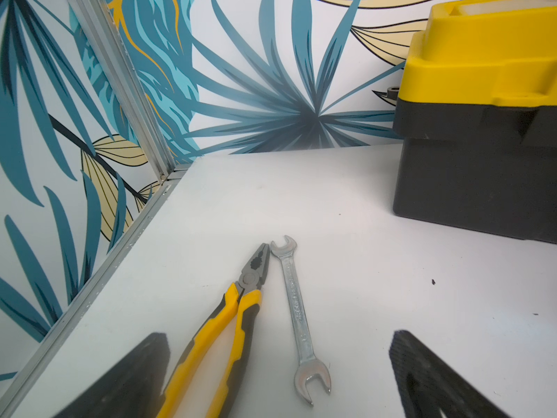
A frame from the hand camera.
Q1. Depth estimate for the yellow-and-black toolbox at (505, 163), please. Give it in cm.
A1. 19.5 cm

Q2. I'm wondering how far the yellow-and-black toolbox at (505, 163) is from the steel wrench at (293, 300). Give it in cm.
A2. 21.1 cm

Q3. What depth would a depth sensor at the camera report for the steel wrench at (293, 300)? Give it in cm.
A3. 21.6 cm

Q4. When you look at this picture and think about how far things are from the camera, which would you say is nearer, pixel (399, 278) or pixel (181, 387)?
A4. pixel (181, 387)

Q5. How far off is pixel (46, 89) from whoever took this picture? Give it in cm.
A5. 28.9 cm

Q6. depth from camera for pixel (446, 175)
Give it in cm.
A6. 22.2 cm

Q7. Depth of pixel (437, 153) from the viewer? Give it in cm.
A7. 21.2 cm

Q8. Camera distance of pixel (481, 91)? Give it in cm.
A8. 16.8 cm

